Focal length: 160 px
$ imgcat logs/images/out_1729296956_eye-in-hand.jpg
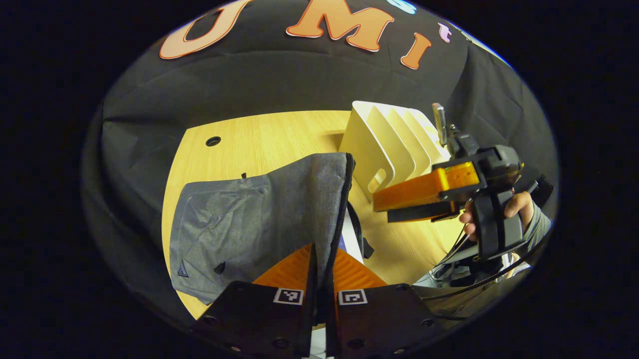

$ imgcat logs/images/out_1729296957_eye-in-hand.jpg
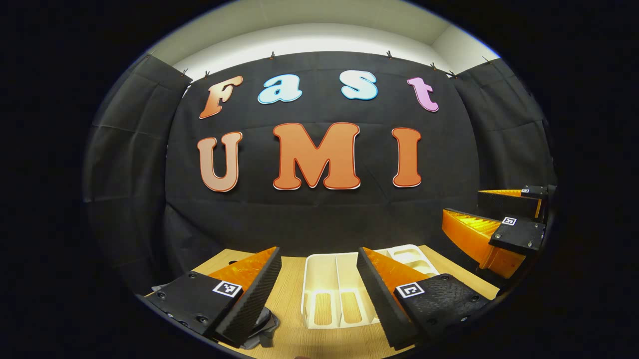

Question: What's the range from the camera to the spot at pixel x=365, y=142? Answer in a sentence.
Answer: That's 0.528 m.

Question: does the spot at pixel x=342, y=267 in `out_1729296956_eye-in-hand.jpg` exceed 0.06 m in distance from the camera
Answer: Yes.

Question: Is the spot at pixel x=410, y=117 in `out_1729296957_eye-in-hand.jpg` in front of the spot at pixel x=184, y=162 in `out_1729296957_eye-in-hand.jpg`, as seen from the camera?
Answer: Yes.

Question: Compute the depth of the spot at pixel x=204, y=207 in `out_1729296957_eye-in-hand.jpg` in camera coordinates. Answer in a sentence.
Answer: I'd say 0.624 m.

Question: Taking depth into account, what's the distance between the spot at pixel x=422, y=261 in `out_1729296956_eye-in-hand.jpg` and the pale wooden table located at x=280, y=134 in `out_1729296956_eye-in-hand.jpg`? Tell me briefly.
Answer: 0.615 m or so.

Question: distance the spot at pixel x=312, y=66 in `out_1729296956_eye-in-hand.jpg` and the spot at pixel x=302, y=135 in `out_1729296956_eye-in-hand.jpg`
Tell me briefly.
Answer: 0.314 m

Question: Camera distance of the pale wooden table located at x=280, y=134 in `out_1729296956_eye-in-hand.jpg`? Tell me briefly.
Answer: Looks like 0.503 m.

